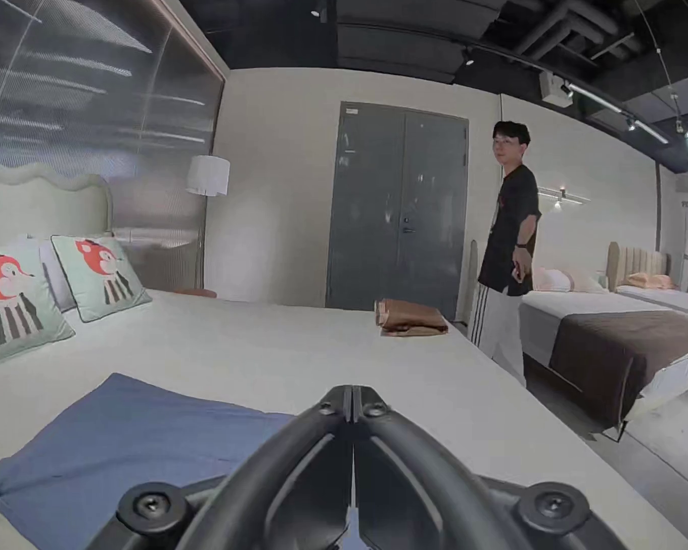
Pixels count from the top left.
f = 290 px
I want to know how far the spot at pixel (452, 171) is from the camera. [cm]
284.8 cm.
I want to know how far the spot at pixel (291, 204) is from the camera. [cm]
288.4 cm.
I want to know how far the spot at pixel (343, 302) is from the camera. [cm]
304.8 cm.
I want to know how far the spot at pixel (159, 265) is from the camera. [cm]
211.7 cm.
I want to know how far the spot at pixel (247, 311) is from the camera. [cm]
123.2 cm.
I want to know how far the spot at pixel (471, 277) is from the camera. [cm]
292.6 cm.
